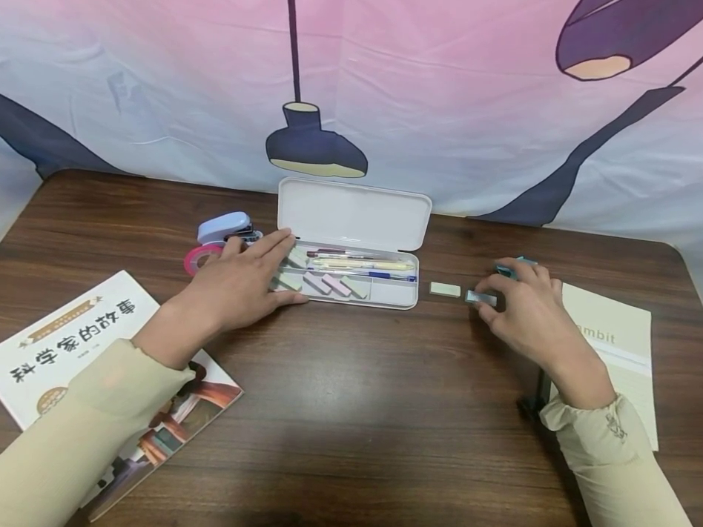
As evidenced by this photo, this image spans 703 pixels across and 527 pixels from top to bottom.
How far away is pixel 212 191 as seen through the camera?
1.757ft

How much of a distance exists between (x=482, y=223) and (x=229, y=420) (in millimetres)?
465

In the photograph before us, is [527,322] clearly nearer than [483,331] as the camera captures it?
Yes

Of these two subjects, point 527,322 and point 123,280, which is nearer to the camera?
point 527,322

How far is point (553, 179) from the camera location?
1.336 feet

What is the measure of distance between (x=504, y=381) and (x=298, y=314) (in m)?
0.28

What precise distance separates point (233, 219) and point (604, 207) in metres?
0.49

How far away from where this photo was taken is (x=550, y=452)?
15.55 inches

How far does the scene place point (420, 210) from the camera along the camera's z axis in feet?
1.53

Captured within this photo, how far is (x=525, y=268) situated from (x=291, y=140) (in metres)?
0.31

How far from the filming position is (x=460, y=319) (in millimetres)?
472

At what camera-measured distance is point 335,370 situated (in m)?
0.42

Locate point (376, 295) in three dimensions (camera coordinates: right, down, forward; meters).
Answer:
(0.034, 0.047, 0.468)

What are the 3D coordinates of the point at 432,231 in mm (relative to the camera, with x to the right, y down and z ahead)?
(128, -56, 543)

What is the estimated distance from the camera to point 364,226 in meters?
0.49

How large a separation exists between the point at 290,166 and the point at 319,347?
0.809 ft

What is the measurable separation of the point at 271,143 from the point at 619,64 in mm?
305

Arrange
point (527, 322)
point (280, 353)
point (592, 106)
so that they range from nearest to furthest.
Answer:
1. point (592, 106)
2. point (527, 322)
3. point (280, 353)

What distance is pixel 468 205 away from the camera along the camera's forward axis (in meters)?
0.48

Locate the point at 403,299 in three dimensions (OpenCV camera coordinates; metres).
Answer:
(0.070, 0.053, 0.467)

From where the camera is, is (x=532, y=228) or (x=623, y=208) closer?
(x=623, y=208)

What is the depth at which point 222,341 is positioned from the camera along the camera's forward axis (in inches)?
17.02

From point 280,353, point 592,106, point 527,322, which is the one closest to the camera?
point 592,106
